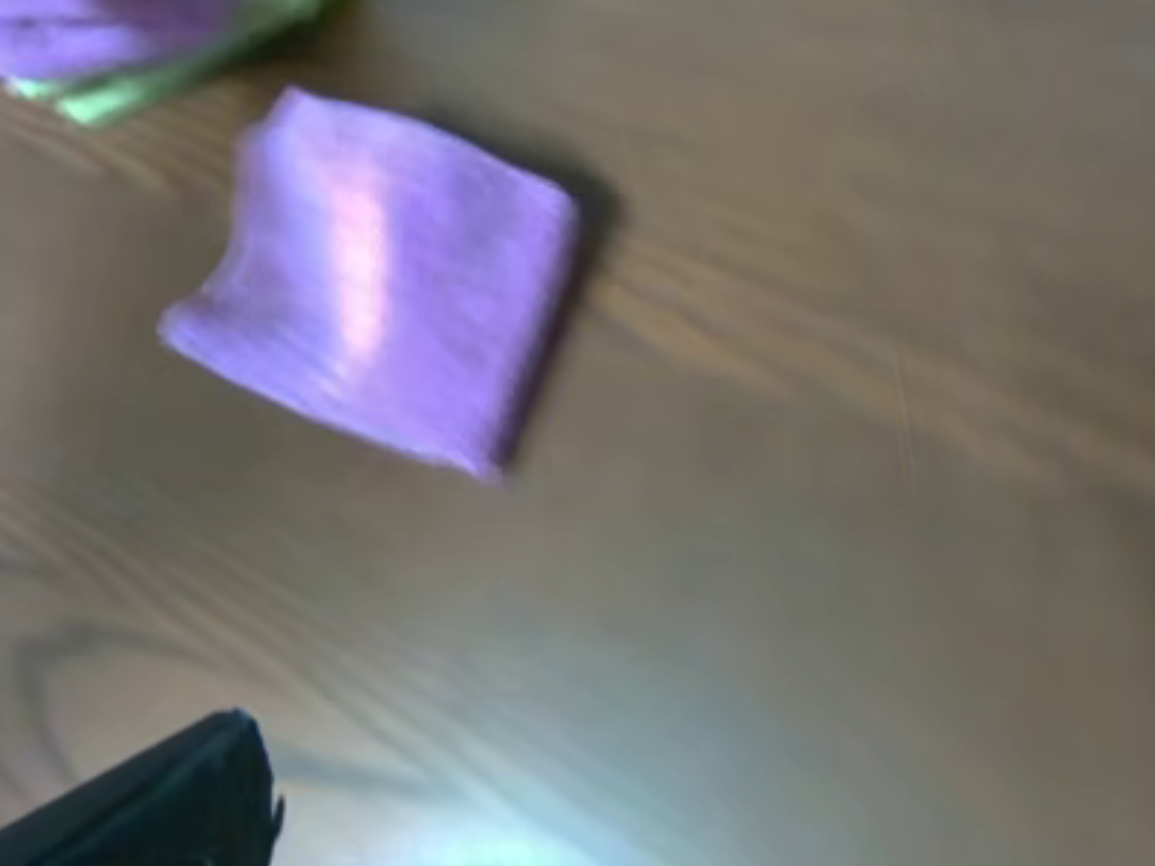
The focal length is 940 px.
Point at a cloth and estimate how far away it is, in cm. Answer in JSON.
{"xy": [373, 307], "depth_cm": 34.9}
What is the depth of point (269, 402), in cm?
40.9
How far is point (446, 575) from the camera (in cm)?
36.0
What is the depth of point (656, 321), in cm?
38.1
